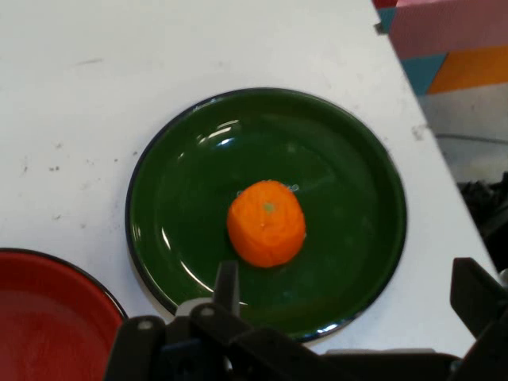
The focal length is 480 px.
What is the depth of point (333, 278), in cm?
38.4
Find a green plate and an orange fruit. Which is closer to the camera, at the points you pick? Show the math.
Green plate: pixel (349, 158), depth ≈ 42.7 cm
Orange fruit: pixel (266, 222), depth ≈ 36.0 cm
Depths: 36.0 < 42.7
Closer to the camera: orange fruit
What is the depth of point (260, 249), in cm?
36.2
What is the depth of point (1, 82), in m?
0.489
